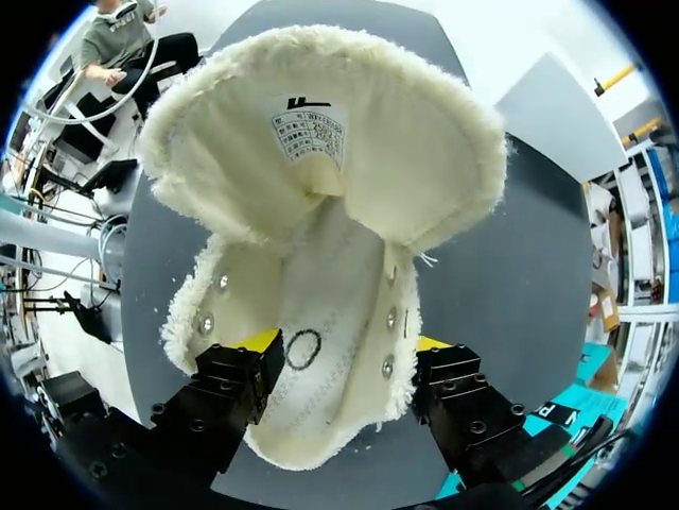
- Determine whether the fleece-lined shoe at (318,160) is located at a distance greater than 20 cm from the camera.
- no
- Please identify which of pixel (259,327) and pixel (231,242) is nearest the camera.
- pixel (231,242)
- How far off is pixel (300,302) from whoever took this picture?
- approx. 15.7 cm
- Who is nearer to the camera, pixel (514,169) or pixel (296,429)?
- pixel (296,429)
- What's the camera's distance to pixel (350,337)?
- approx. 15.1 cm
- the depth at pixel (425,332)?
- approx. 16.5 cm
